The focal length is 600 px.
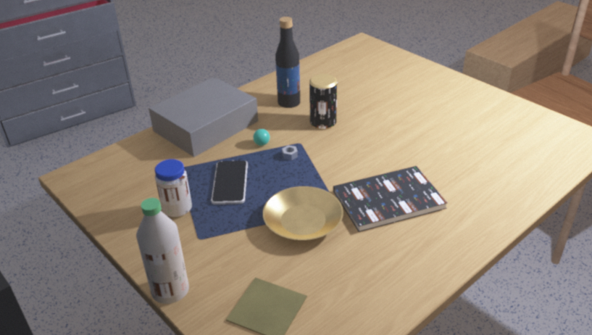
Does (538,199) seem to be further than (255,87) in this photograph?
No

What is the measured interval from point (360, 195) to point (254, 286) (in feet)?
1.020

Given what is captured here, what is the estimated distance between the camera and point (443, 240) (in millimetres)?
1159

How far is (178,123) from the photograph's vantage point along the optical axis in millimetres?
1387

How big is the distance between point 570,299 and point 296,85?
121.4 centimetres

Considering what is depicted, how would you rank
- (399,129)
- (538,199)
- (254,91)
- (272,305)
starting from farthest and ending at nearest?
(254,91), (399,129), (538,199), (272,305)

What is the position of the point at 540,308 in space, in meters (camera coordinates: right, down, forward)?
(0.801, 0.462, 1.973)

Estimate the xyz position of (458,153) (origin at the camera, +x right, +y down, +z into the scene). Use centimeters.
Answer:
(37.3, -3.3, 138.1)

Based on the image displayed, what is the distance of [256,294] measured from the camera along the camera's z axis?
1.060m

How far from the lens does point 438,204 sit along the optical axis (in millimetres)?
1218

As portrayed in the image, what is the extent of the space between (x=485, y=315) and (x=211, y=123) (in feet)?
3.771

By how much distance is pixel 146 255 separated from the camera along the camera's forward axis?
0.986 metres

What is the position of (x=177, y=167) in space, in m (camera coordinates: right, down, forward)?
(-0.234, -0.001, 1.185)

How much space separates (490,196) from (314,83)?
18.66 inches

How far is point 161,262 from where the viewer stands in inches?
39.07

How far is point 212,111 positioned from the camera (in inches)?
56.12

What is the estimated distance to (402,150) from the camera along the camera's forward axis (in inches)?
54.95

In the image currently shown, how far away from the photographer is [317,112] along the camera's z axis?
1.442m

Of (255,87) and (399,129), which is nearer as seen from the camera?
(399,129)

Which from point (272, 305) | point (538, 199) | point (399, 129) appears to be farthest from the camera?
point (399, 129)

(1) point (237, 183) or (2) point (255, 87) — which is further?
(2) point (255, 87)

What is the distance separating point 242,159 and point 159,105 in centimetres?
25.7

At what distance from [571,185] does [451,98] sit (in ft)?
1.330
